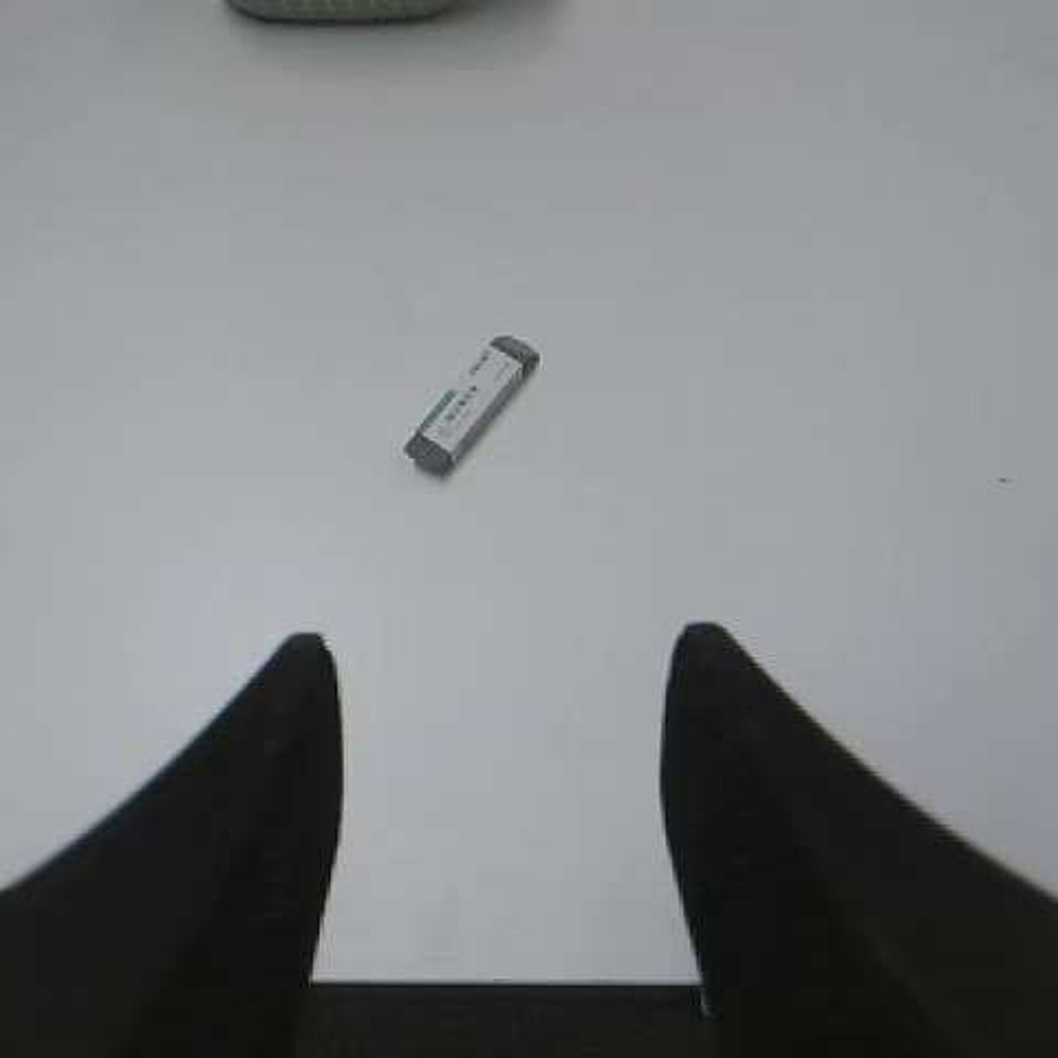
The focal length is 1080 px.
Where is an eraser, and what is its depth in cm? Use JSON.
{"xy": [508, 362], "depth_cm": 38.9}
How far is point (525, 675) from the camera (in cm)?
34.5
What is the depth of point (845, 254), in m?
0.42
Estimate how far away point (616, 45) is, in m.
0.47
